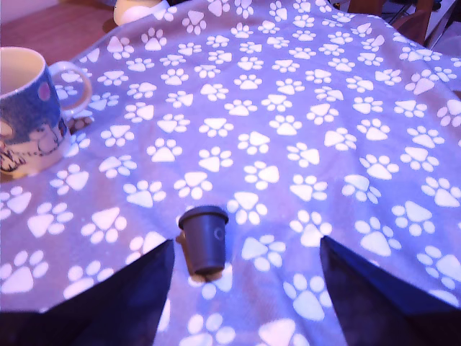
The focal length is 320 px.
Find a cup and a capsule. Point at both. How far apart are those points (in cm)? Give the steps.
Cup: at (30, 111), depth ≈ 25.3 cm
Capsule: at (203, 238), depth ≈ 21.7 cm
Difference across the image ≈ 16.5 cm
Depth difference = 25.3 - 21.7 = 3.6 cm
Straight-line distance = sqrt(difference across the image^2 + depth difference^2) = sqrt(16.5^2 + 3.6^2) = 16.9 cm
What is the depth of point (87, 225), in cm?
25.1
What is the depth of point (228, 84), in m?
0.383
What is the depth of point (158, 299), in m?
0.110
